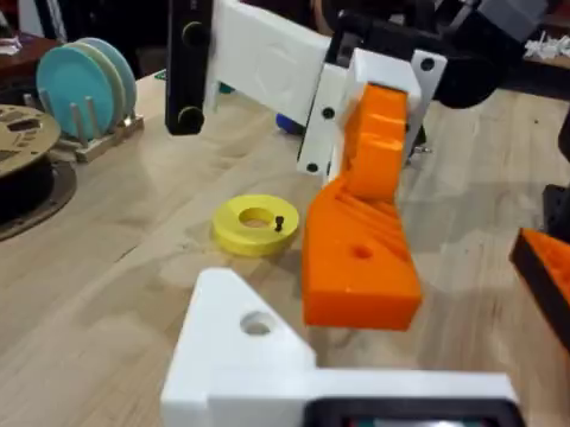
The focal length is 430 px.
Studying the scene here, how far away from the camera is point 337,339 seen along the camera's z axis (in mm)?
347

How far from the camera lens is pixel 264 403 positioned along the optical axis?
0.10m

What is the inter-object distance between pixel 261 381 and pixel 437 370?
0.27 m

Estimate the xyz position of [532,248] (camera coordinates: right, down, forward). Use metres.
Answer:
(0.115, 0.016, 0.193)

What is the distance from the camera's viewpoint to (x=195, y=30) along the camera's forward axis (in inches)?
11.87

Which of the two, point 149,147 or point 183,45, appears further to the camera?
point 149,147

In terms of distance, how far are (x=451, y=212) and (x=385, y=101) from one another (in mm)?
337

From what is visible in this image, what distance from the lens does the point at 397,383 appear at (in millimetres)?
97

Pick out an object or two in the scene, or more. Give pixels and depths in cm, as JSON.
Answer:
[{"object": "yellow disc", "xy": [253, 225], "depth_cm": 46.5}, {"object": "plate rack", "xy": [94, 147], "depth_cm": 57.6}, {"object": "small dark screw", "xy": [280, 222], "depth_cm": 43.3}]

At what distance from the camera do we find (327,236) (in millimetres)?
163

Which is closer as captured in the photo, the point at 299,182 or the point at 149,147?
the point at 299,182

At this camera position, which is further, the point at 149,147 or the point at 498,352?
the point at 149,147

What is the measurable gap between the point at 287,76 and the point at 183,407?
0.23m

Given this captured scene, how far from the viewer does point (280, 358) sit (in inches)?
4.59

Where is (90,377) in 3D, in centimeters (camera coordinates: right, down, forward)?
(-13.9, 11.8, 32.0)

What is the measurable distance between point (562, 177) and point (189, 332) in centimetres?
61.3

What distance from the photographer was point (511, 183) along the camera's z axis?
0.56 metres

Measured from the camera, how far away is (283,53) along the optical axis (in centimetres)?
28.7
